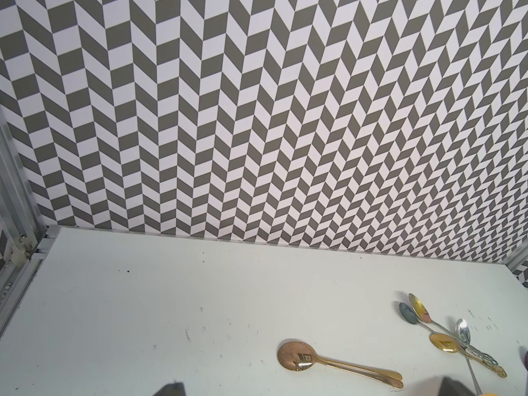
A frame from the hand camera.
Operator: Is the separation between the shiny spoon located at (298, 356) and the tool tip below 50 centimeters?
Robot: yep
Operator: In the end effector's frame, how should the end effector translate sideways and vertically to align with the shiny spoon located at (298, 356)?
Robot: 0.8 centimeters right; 25.0 centimeters down
